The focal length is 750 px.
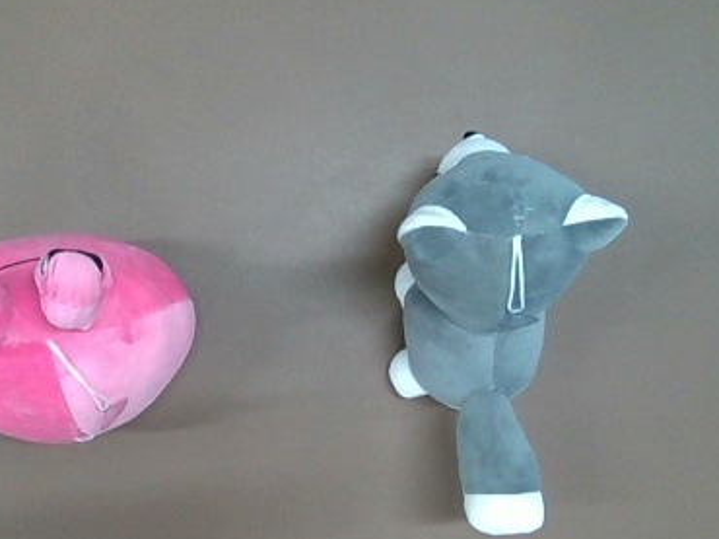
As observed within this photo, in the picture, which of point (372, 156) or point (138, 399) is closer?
point (138, 399)

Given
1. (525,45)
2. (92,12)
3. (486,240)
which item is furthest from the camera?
(525,45)

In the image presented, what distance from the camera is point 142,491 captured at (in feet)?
1.923

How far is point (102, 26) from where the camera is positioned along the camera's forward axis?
23.27 inches

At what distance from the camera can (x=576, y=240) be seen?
48.2cm

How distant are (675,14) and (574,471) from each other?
37.2cm

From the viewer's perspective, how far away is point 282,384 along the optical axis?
60.2 cm

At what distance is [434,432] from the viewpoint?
61.5 centimetres

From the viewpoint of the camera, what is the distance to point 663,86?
641 millimetres

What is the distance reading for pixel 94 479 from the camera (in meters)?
0.582

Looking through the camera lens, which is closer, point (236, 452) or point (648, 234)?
point (236, 452)

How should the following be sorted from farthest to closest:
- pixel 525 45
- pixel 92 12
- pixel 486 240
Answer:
pixel 525 45, pixel 92 12, pixel 486 240

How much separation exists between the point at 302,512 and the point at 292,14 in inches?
15.70

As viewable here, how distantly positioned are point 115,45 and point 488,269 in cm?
34.5

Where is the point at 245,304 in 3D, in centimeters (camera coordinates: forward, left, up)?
(60.0, 9.2, -2.8)

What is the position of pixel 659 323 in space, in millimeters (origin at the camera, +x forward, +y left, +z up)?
(637, -240, -46)

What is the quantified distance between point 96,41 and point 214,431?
1.062 feet

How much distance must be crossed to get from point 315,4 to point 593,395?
15.11 inches

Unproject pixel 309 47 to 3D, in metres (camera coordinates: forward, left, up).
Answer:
(0.610, 0.041, 0.174)

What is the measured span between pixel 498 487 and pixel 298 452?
172mm

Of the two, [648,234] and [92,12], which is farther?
[648,234]

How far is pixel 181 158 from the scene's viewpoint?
0.596m

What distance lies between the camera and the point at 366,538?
1.990 ft
